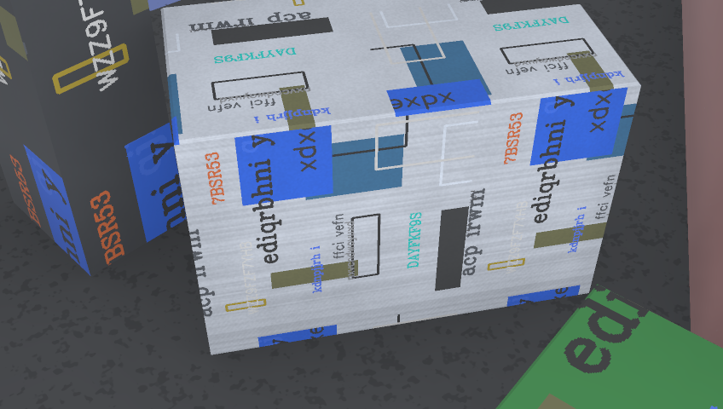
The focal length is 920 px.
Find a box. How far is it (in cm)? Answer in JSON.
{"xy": [390, 158], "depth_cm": 23.2}
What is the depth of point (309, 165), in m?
0.23
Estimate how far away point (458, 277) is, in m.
0.27
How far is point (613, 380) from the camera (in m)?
0.20
